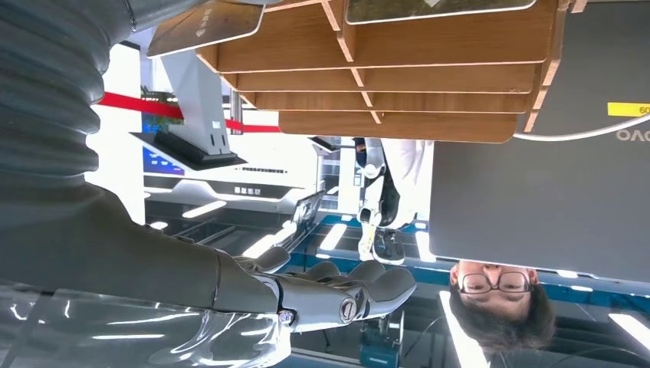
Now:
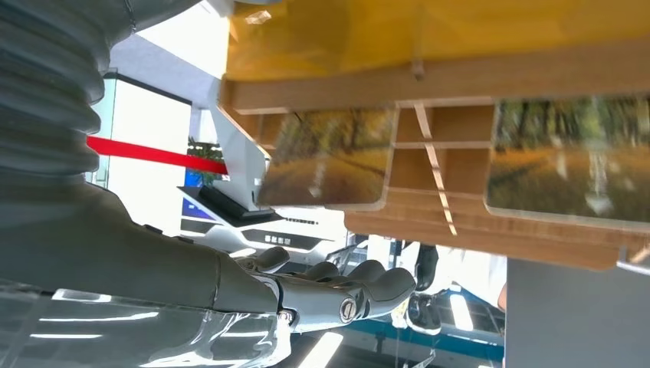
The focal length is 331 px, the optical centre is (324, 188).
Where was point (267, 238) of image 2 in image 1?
[237, 189]
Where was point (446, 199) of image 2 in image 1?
[359, 76]
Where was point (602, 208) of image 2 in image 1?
[437, 5]
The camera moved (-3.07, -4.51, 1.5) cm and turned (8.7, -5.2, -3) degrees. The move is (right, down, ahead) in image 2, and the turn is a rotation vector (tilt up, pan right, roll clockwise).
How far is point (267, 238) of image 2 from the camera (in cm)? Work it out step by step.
In image 1: (237, 189)
Lens distortion: small
With the camera's turn undone = (237, 189) rotated by (-8.7, 5.2, 3) degrees = (266, 235)
Disparity in y = 235 - 238 = -3 px, too small to triangulate
Depth by eye ≈ 879.5 cm
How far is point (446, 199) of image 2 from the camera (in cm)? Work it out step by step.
In image 1: (359, 76)
Lens distortion: small
With the camera's turn undone = (359, 76) rotated by (-8.7, 5.2, 3) degrees = (392, 131)
Disparity in y = 131 - 199 = -68 px
Pixels from centre = 131 - 188 = -57 px
Depth = (focal length × move down - pixels from centre × move ahead) / disparity = (331 × (-4.51) - (-57) × 1.5) / (-68) = (-1492.81 - (-85.5)) / (-68) = -1407.31 / (-68) = 20.7 cm
